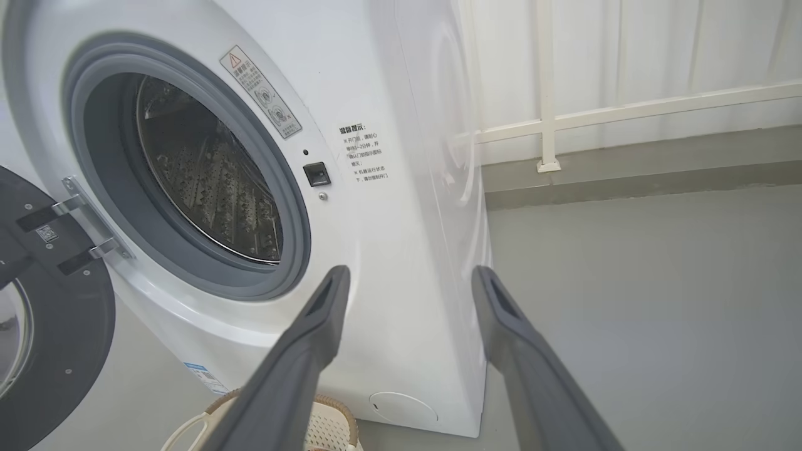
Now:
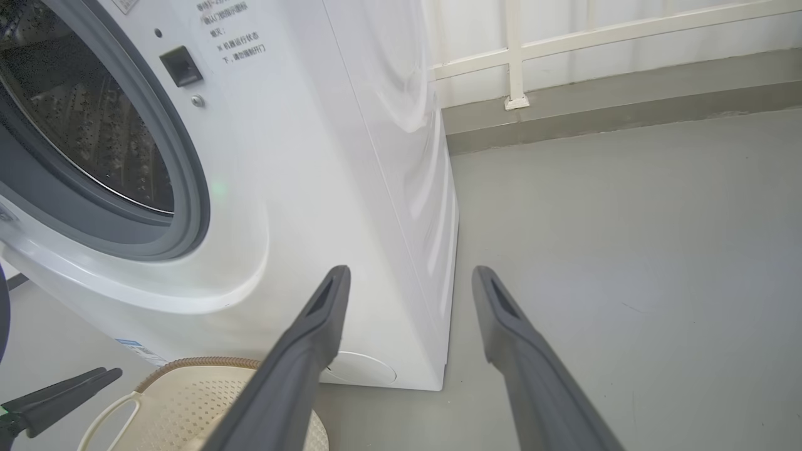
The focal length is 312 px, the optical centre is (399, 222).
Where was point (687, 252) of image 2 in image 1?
[714, 321]
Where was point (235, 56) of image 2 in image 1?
[365, 178]
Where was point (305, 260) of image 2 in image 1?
[381, 312]
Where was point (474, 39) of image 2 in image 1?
[511, 110]
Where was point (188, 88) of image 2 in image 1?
[318, 188]
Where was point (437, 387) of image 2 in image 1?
[474, 434]
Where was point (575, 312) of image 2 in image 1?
[605, 372]
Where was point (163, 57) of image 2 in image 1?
[305, 167]
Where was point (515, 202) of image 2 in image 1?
[548, 260]
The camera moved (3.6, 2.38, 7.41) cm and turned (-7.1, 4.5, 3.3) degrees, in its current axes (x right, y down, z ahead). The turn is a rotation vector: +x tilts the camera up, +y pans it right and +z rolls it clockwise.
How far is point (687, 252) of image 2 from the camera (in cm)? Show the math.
Same point in image 1: (714, 321)
Lens distortion: too large to triangulate
Depth ≈ 47.4 cm
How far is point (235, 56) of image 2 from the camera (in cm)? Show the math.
Same point in image 1: (365, 178)
Lens distortion: small
Corrected for the turn = (365, 178) rotated by (7.1, -4.5, -3.3) degrees = (335, 140)
Shift in x = 335 - 235 = 100 px
Pixels from centre = 335 - 399 = -64 px
Depth = (focal length * move right - pixels from centre * move ahead) / shift = (312 * 3.6 - (-64) * 7.41) / 100 = (1123.2 - (-474.24)) / 100 = 1597.44 / 100 = 16.0 cm
